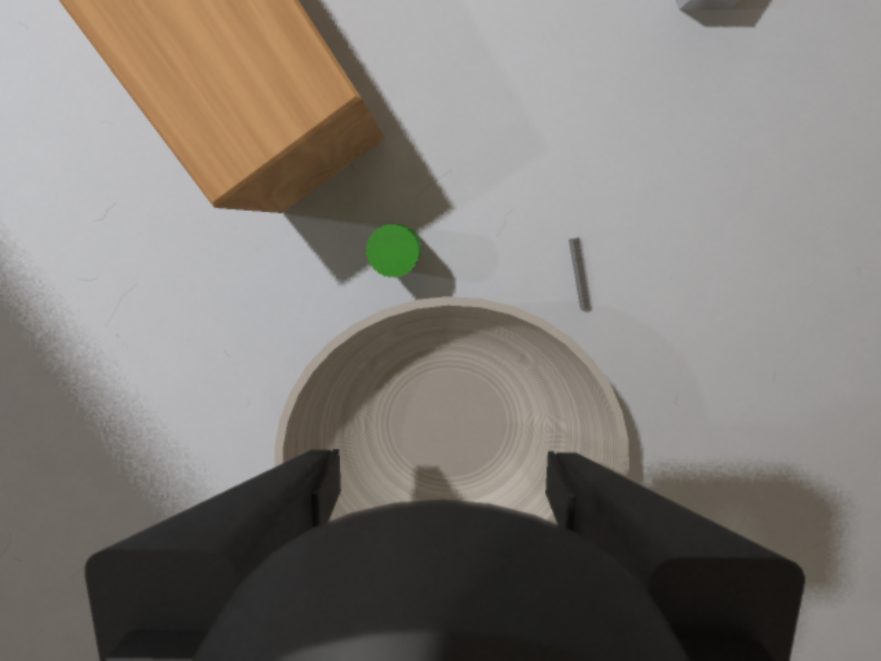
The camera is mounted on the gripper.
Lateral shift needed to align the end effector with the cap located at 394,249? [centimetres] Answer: Left: 1.8 cm
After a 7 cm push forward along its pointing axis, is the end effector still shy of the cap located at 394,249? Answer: No
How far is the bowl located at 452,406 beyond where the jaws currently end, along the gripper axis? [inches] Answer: 2.5 in
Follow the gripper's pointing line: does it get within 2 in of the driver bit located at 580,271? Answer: No
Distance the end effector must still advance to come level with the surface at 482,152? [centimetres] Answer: 6.7 cm
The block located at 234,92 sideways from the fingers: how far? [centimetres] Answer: Left: 5.7 cm
